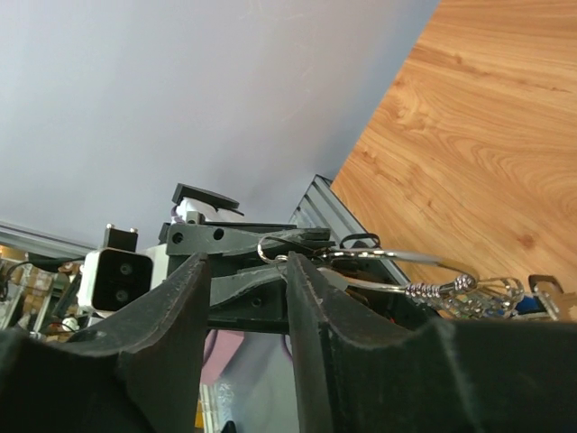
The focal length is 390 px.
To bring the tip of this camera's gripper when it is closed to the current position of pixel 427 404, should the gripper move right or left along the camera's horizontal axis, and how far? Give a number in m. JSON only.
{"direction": "right", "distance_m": 0.037}

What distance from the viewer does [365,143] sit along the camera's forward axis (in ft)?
2.15

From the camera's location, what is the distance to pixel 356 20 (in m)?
0.62

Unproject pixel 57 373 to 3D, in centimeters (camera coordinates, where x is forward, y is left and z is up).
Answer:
(4.3, 2.7, -1.8)

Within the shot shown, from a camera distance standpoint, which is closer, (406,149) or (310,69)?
(406,149)

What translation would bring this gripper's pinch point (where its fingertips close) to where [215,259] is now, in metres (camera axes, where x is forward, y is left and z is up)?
(0.084, 0.023, -0.009)

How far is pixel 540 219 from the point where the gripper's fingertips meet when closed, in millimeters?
349

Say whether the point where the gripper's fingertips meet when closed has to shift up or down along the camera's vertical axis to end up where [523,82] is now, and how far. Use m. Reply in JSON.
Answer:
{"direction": "up", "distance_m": 0.162}

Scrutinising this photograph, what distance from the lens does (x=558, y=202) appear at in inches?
14.81

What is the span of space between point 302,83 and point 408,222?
29.6 cm

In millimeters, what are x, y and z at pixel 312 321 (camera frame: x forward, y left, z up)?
(96, -6, -26)

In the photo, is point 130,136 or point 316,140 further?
point 316,140

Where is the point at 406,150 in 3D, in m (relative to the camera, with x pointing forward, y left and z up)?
(0.570, -0.166, 0.095)

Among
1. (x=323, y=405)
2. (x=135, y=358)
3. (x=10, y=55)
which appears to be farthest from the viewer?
(x=10, y=55)

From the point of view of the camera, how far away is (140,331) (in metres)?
0.07

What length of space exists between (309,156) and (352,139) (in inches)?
3.35

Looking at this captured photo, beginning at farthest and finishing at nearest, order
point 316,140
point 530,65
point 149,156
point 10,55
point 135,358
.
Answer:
1. point 316,140
2. point 149,156
3. point 10,55
4. point 530,65
5. point 135,358

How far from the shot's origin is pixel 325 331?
81mm

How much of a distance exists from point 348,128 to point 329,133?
0.118 ft

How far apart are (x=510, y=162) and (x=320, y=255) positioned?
12.60 inches

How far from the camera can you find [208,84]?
0.61 metres

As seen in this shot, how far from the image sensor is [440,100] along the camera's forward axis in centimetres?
54.2

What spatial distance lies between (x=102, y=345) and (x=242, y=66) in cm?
61.2

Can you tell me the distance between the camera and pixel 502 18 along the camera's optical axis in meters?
0.49

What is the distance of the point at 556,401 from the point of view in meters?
0.03

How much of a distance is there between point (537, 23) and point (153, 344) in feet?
1.76

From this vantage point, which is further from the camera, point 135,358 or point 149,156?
point 149,156
